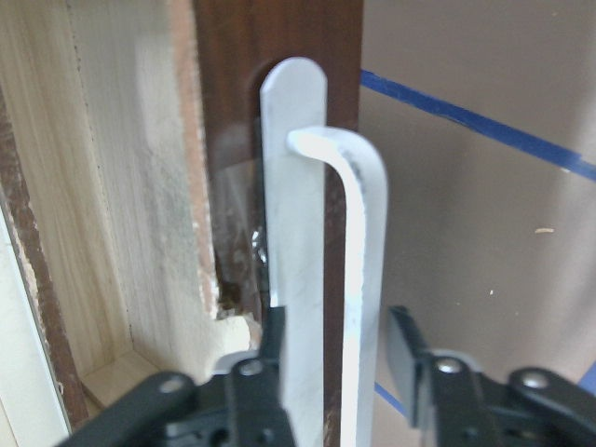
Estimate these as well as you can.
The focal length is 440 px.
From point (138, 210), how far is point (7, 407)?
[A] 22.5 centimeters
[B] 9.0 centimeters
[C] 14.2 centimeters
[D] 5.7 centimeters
C
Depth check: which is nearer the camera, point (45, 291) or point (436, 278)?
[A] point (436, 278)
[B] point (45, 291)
B
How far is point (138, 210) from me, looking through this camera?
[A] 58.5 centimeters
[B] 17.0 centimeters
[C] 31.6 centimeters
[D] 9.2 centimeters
C
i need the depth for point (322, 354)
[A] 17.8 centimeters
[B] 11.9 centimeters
A
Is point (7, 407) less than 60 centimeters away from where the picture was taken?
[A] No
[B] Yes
B
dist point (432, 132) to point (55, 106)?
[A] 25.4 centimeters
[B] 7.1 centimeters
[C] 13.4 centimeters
A
